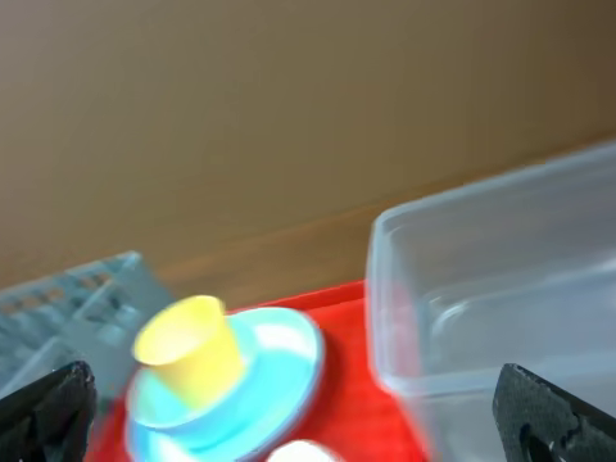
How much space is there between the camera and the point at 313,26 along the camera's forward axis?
1.539ft

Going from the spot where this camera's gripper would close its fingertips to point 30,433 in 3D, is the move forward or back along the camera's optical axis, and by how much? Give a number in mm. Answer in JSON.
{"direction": "back", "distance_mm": 24}

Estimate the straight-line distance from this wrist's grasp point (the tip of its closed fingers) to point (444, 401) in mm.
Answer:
135

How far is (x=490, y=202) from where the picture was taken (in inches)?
12.31

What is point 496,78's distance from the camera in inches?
18.68

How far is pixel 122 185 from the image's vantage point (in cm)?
60.6

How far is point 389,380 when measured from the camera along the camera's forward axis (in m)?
0.207

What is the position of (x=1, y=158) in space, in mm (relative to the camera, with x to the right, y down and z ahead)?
(-460, -109, 606)

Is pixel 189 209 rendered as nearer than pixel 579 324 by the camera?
No

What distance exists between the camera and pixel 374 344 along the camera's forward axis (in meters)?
0.225

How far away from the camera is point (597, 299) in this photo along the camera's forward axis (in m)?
0.303

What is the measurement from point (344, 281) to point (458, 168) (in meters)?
0.219

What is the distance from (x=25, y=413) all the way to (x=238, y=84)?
0.493 meters

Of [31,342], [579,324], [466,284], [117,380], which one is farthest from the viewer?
[31,342]

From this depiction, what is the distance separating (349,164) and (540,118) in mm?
229

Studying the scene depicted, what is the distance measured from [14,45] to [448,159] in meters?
0.575

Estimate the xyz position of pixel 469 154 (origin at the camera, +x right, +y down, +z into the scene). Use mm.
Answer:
(200, -95, 522)

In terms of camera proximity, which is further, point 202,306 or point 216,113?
point 216,113

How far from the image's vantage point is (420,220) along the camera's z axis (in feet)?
1.065

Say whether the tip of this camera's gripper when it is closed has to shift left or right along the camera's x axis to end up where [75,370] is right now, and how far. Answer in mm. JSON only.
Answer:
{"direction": "left", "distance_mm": 46}

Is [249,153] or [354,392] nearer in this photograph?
[354,392]

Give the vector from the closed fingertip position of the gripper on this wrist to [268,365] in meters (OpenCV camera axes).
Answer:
(-0.032, 0.087, 0.281)

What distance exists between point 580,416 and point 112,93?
596 millimetres

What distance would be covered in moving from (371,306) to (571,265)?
0.628 feet

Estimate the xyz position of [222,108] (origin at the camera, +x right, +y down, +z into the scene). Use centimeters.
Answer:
(-11.0, -15.7, 52.9)

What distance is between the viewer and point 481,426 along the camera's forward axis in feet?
0.716

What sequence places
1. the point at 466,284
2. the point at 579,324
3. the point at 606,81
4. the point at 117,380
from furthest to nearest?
1. the point at 606,81
2. the point at 117,380
3. the point at 466,284
4. the point at 579,324
